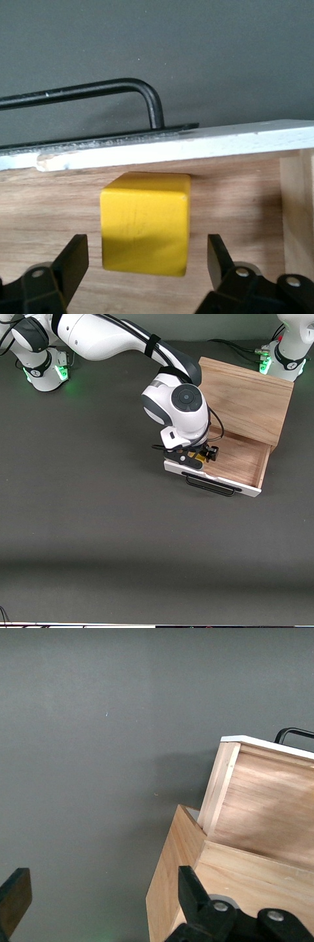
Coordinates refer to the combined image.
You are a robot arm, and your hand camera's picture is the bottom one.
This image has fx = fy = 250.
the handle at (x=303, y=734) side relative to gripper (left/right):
right
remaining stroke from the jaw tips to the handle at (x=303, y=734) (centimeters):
24.4
